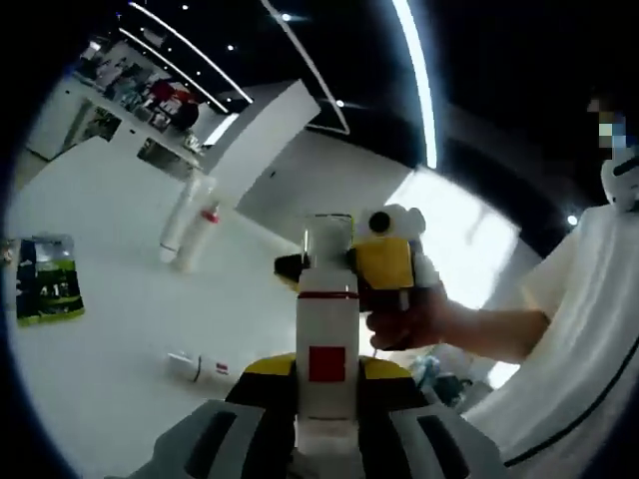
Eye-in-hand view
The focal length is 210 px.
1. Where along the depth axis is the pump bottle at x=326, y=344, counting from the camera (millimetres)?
Approximately 84 millimetres.
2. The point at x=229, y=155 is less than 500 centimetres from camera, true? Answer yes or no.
Yes.
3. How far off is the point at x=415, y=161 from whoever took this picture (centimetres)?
Approximately 269.9 centimetres.
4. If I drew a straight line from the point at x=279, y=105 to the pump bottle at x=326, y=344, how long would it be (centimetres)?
Approximately 307.6 centimetres.
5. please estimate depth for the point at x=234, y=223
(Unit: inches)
Approximately 37.9 inches.
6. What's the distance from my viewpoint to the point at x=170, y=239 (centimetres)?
Approximately 30.3 centimetres.
